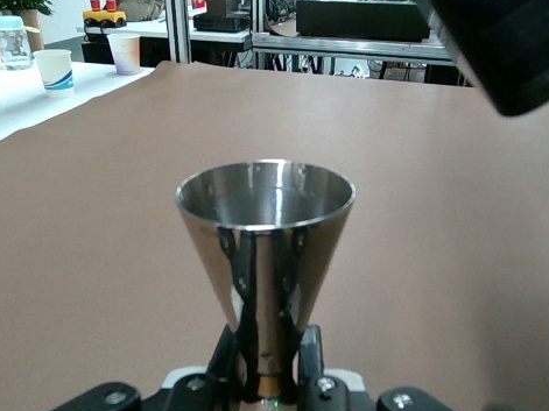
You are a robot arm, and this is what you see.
[request] What's the distance from my viewpoint to the point at x=483, y=36? Report lengths in mm.
[reply] The estimated depth of the point at x=483, y=36 from the camera is 142 mm.
[request] camera to the point at x=511, y=179 distance pls
Report lengths in mm.
[reply] The point at x=511, y=179 lies at roughly 575 mm from the camera.
[request] Is the distance from the camera to the point at x=189, y=80 smaller than the distance from the camera to the point at x=403, y=140? Reply YES or NO.
[reply] NO.
[request] From the camera, how far is the point at x=23, y=129? Report lengths in mm.
[reply] In camera coordinates, the point at x=23, y=129 has a depth of 722 mm.
[request] How much distance separates the camera from the point at x=400, y=238? Report lengths in mm.
[reply] From where the picture was taken, the point at x=400, y=238 is about 450 mm away.
[request] In this picture, how far from the camera is the point at x=539, y=179? Report lengths in mm.
[reply] By my estimate, the point at x=539, y=179 is 575 mm from the camera.
[request] How much distance lies between the point at x=483, y=36 and the point at x=403, y=140, point to point? Report lengths in mm.
[reply] The straight-line distance between the point at x=483, y=36 and the point at x=403, y=140 is 575 mm.
